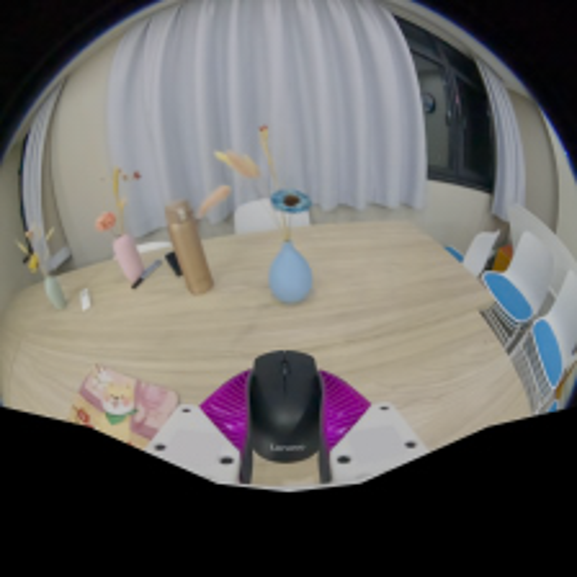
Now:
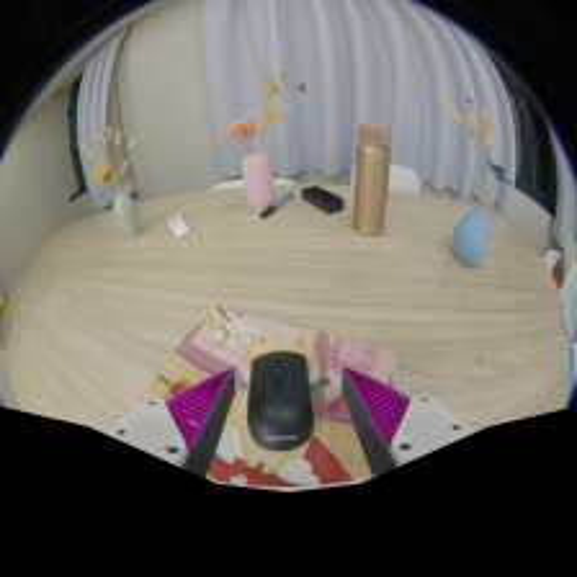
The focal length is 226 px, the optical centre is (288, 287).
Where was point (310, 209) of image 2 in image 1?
[169, 274]
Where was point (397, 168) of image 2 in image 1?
hidden
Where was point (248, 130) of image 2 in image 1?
[107, 223]
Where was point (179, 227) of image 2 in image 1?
[85, 303]
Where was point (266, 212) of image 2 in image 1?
[136, 283]
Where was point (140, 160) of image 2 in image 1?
[70, 227]
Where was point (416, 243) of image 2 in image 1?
[240, 291]
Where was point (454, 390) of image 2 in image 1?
hidden
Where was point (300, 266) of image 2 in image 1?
[141, 331]
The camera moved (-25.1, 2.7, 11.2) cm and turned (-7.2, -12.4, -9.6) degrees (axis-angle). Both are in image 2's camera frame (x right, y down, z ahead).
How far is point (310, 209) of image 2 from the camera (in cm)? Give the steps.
In image 1: (169, 274)
Lens distortion: too large to triangulate
Estimated depth ≈ 52.3 cm
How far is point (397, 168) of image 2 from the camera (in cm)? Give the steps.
In image 1: hidden, so can't triangulate
Estimated depth ≈ 86.6 cm
